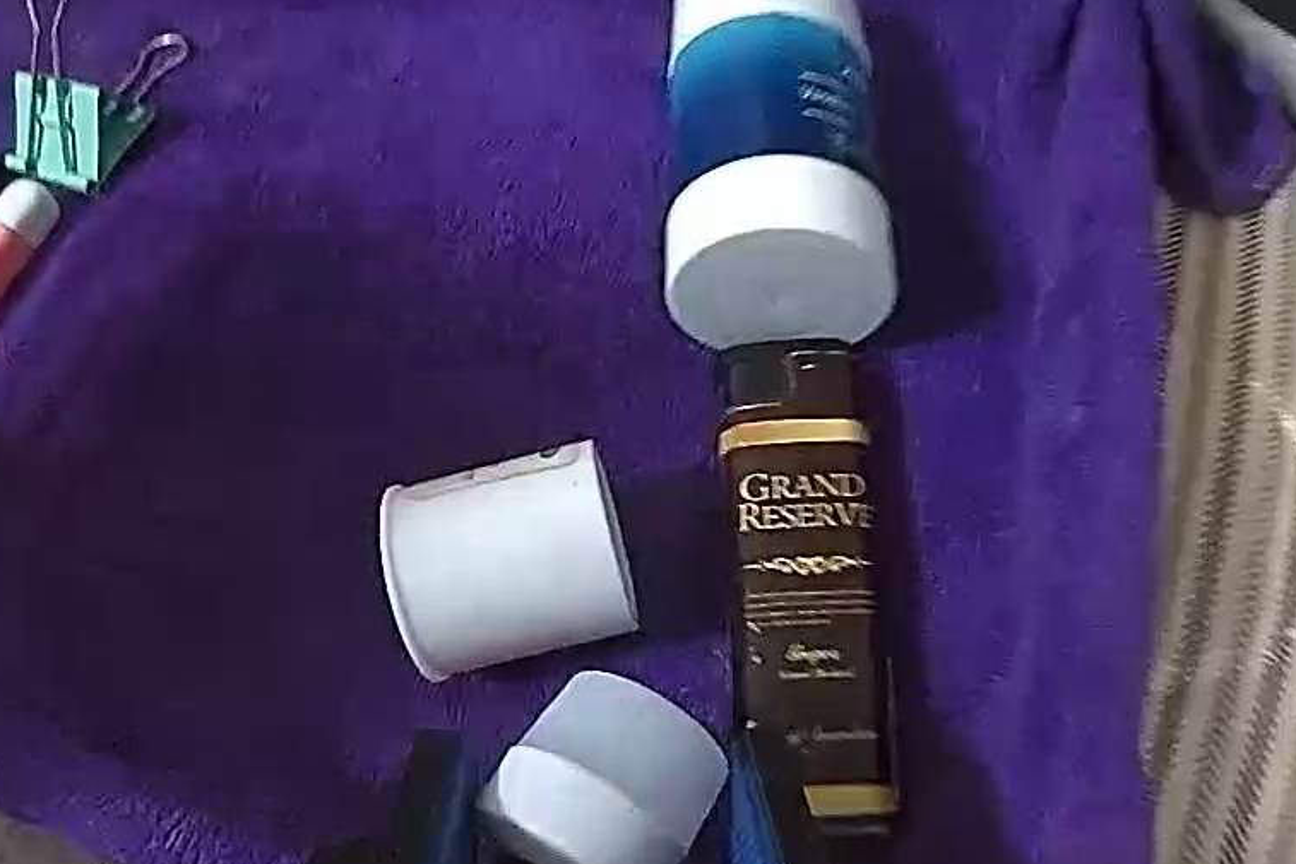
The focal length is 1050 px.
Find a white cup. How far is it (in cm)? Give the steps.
Pixel: (497, 560)
Opposite edges: (385, 591), (620, 533)
Size in pixels = sqrt((620 - 385)^2 + (591 - 533)^2) = 242 px
Real size: about 3.3 cm
Distance = focal length * real size / size in pixels = 1050 * 3.3 / 242 = 14.3 cm
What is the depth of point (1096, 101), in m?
0.153
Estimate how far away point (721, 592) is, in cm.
16.0
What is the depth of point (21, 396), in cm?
20.8
